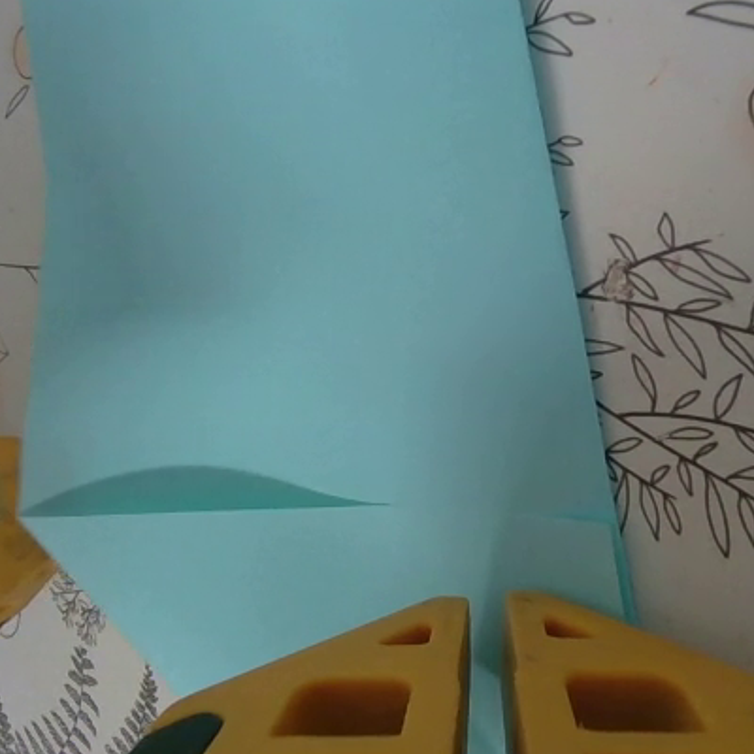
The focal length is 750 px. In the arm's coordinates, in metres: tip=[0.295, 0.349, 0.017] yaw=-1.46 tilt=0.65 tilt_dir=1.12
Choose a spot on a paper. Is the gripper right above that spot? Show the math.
Paper: pixel (308, 302)
Going straight down, the gripper lands at: (496, 627)
Gap right in the image: about -0.029 m
Gap up in the image: about 0.040 m
Image right, in the arm's axes = (cos(yaw), sin(yaw)) = (cos(-1.46), sin(-1.46)) = (0.111, -0.994)
Image up, in the arm's axes = (-sin(yaw), cos(yaw)) = (0.994, 0.111)
Move = gap right * image right + gap up * image up = -0.029 * (0.111, -0.994) + 0.040 * (0.994, 0.111) = (0.037, 0.033) m
Target = tip + move = (0.295, 0.349) + (0.037, 0.033) = (0.332, 0.382) m
Distance to move = sqrt(0.037^2 + 0.033^2) = 0.050 m
Lined up (within 0.02 m)? 0.050 >= 0.02, so no
